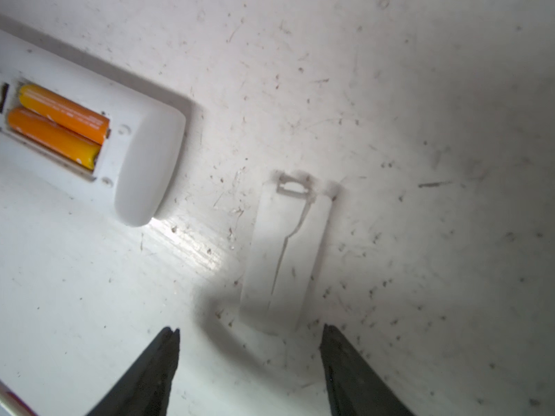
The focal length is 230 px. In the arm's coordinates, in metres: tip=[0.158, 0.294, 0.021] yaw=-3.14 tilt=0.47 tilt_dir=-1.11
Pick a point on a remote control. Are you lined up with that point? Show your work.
Remote control: at (141, 162)
Spot straight below the gripper: (252, 322)
Gap right in the picture ≈ -0.040 m
Gap up in the picture ≈ 0.065 m
Picture right, in the arm's axes = (cos(yaw), sin(yaw)) = (cos(-3.14), sin(-3.14)) = (-1.000, -0.002)
Picture up, in the arm's axes = (-sin(yaw), cos(yaw)) = (0.002, -1.000)
Move = gap right × picture right + gap up × picture up = -0.040 × (-1.000, -0.002) + 0.065 × (0.002, -1.000) = (0.040, -0.065) m
Goal = tip + move = (0.158, 0.294) + (0.040, -0.065) = (0.198, 0.229) m
Length of the move = √(0.040² + (-0.065)²) = 0.076 m
Lined up (within 0.02 m)? 0.076 ≥ 0.02, so no
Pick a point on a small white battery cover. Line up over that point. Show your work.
Small white battery cover: at (285, 259)
Spot straight below the gripper: (252, 322)
Gap right in the picture ≈ 0.015 m
Gap up in the picture ≈ 0.028 m
Picture right, in the arm's axes = (cos(yaw), sin(yaw)) = (cos(-3.14), sin(-3.14)) = (-1.000, -0.002)
Picture up, in the arm's axes = (-sin(yaw), cos(yaw)) = (0.002, -1.000)
Move = gap right × picture right + gap up × picture up = 0.015 × (-1.000, -0.002) + 0.028 × (0.002, -1.000) = (-0.015, -0.028) m
Goal = tip + move = (0.158, 0.294) + (-0.015, -0.028) = (0.143, 0.266) m
Length of the move = √((-0.015)² + (-0.028)²) = 0.032 m
Lined up before moving (within 0.02 m)? 0.032 ≥ 0.02, so no
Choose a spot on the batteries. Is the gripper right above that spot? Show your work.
Batteries: at (58, 126)
Spot straight below the gripper: (252, 322)
Gap right in the picture ≈ -0.078 m
Gap up in the picture ≈ 0.080 m
Picture right, in the arm's axes = (cos(yaw), sin(yaw)) = (cos(-3.14), sin(-3.14)) = (-1.000, -0.002)
Picture up, in the arm's axes = (-sin(yaw), cos(yaw)) = (0.002, -1.000)
Move = gap right × picture right + gap up × picture up = -0.078 × (-1.000, -0.002) + 0.080 × (0.002, -1.000) = (0.078, -0.080) m
Goal = tip + move = (0.158, 0.294) + (0.078, -0.080) = (0.236, 0.214) m
Length of the move = √(0.078² + (-0.080)²) = 0.112 m
Lined up (within 0.02 m)? 0.112 ≥ 0.02, so no
